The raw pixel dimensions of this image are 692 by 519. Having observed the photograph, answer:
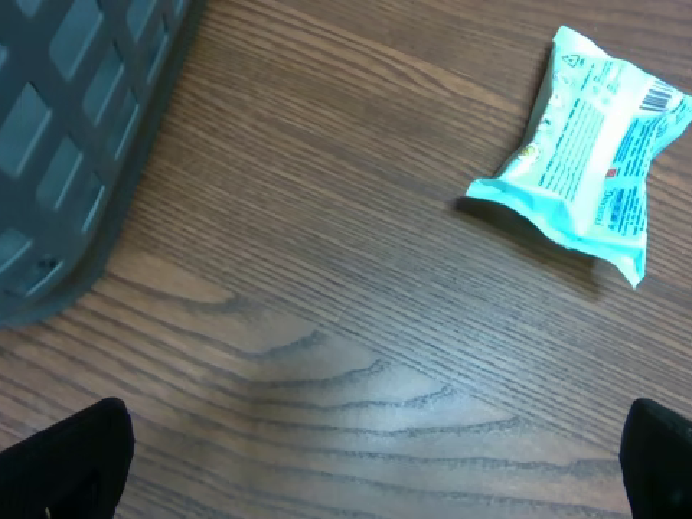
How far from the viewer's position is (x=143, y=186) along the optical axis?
8.95 inches

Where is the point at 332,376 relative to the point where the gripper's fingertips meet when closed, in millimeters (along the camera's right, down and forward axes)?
(-10, 16, 106)

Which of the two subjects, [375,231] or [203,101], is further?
[203,101]

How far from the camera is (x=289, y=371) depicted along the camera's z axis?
0.661ft

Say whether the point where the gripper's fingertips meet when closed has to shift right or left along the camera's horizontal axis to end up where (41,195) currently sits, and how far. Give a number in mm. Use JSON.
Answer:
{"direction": "left", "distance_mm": 91}

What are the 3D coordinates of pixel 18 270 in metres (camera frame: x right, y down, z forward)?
(-0.097, 0.003, 0.143)

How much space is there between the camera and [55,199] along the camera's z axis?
145mm

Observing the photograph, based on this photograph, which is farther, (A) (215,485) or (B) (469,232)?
(B) (469,232)

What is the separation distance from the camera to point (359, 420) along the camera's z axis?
19.5 centimetres

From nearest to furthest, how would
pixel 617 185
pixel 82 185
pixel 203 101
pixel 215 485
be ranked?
pixel 82 185 < pixel 215 485 < pixel 617 185 < pixel 203 101

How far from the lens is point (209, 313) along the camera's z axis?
0.683ft

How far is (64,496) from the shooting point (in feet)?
0.26

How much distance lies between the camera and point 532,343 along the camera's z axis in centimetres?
20.9

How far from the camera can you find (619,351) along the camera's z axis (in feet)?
0.69

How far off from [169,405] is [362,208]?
122 millimetres

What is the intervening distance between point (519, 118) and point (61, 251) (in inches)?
8.77

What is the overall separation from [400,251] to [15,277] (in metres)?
0.15

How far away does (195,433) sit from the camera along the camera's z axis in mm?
192

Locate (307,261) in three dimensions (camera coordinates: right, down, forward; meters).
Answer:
(-0.017, 0.001, 0.218)

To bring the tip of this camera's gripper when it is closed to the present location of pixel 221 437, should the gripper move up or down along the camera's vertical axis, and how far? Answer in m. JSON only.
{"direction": "down", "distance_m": 0.038}

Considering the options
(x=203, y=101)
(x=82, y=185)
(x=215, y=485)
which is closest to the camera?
(x=82, y=185)

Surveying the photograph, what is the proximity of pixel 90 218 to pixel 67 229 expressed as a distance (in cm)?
1.4

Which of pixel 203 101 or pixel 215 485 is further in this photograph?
pixel 203 101

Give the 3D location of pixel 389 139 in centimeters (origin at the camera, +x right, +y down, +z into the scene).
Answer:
(2.3, -6.2, 24.2)

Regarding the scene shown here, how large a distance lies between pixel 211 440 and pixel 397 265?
4.28 inches

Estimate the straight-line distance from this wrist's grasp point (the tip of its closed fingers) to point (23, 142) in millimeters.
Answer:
112

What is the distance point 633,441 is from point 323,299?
0.482ft
